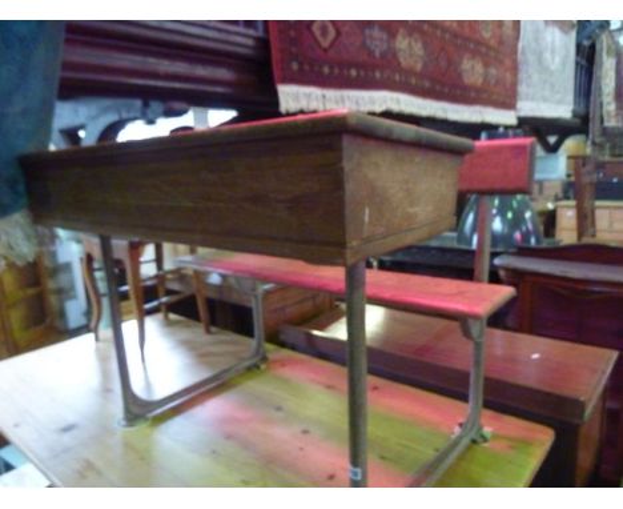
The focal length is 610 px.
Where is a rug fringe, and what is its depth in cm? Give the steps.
Pixel: (386, 104)
Edge pixels: (277, 91), (514, 115)
Apparent span = sqrt((514 - 277)^2 + (115 - 91)^2) = 238 px
Actual span: about 104.3 cm
Depth = focal length * actual span / apparent span = 610 * 104.3 / 238 = 267.3 cm
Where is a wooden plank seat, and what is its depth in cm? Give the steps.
Pixel: (376, 285)
Edge pixels: (179, 259), (503, 304)
Apparent span = sqrt((503 - 179)^2 + (304 - 259)^2) = 327 px
Actual span: about 101.5 cm
Depth = focal length * actual span / apparent span = 610 * 101.5 / 327 = 189.3 cm
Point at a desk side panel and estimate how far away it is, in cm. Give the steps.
Pixel: (201, 193)
Edge pixels: (28, 191), (342, 199)
Apparent span = sqrt((342 - 28)^2 + (199 - 191)^2) = 314 px
Actual span: about 68.4 cm
Depth = focal length * actual span / apparent span = 610 * 68.4 / 314 = 132.9 cm
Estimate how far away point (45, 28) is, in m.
1.555
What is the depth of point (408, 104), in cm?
286.3
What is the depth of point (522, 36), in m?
3.757
